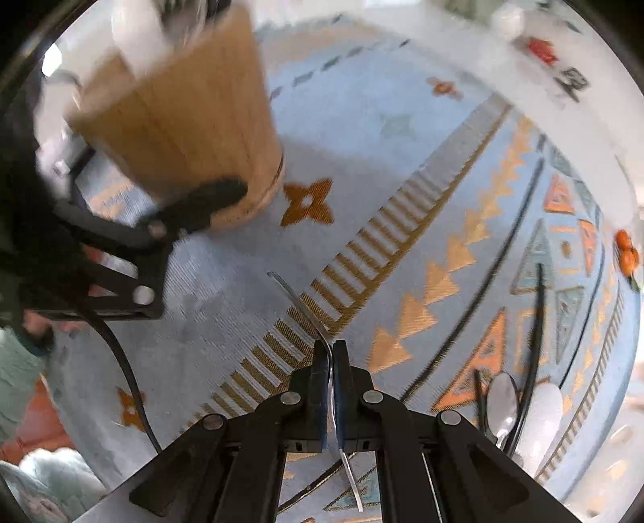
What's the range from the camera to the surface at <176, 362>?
139 millimetres
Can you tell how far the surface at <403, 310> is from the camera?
142 millimetres
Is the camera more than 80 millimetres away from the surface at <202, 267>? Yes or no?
yes
